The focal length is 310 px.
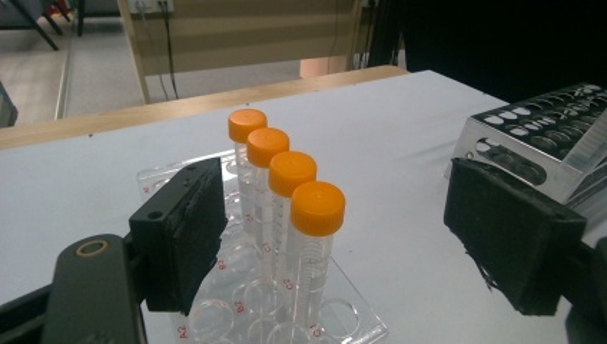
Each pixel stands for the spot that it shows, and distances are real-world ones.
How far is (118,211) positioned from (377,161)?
267mm

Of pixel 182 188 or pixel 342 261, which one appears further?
pixel 342 261

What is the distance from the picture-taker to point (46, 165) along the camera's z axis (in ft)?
1.036

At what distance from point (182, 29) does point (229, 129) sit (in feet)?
4.738

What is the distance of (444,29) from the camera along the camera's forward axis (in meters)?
1.247

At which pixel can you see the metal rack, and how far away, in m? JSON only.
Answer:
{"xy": [544, 141], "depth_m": 0.267}

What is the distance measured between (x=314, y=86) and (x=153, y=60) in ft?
3.696

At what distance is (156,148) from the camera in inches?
13.81

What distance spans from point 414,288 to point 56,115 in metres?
2.183

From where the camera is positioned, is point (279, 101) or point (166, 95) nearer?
point (279, 101)

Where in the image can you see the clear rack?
(287, 316)

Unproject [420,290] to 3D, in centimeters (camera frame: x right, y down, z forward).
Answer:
(8.6, 8.7, 22.8)

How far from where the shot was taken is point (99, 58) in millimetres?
2590

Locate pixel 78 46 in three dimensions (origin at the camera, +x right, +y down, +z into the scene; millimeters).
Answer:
(-2051, -1143, 2809)

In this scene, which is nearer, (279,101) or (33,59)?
(279,101)

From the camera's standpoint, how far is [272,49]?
1.613 m

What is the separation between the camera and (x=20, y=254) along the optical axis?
0.231 m

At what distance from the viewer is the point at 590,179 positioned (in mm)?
254

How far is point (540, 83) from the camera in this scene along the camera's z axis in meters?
0.965
